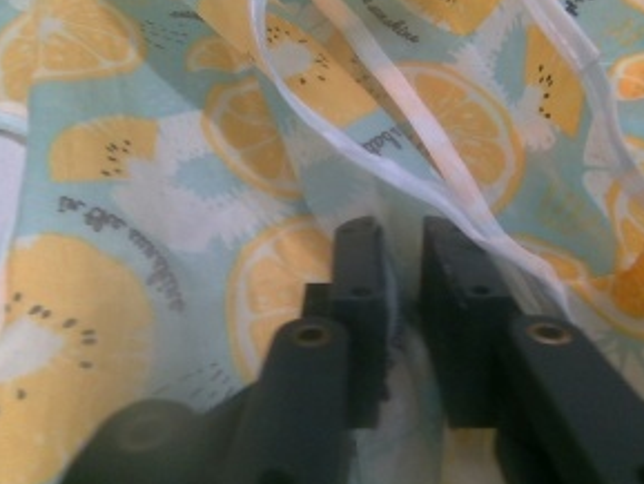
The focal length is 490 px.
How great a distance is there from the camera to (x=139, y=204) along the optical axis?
9.2 cm

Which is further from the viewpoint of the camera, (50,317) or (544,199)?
(544,199)

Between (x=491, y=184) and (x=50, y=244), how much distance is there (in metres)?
0.08

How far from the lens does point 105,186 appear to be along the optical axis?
0.09 m

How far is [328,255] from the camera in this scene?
0.310 ft

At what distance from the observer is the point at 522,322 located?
69 mm

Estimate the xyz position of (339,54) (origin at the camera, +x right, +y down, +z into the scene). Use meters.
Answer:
(0.005, -0.047, 0.121)

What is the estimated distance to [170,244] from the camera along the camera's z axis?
9.2cm

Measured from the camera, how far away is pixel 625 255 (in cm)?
8.9

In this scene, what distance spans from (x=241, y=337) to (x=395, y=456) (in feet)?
0.11

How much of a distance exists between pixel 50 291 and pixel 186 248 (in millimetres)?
24

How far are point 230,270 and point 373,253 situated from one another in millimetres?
28

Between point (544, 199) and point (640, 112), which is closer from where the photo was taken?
point (544, 199)

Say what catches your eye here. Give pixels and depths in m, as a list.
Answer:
- white handle strap (464, 199): 0.095 m

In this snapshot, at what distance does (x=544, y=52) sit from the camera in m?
0.11

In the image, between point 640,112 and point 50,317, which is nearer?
point 50,317

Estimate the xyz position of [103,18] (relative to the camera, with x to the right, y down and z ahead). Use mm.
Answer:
(-52, -53, 117)

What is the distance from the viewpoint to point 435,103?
0.382ft
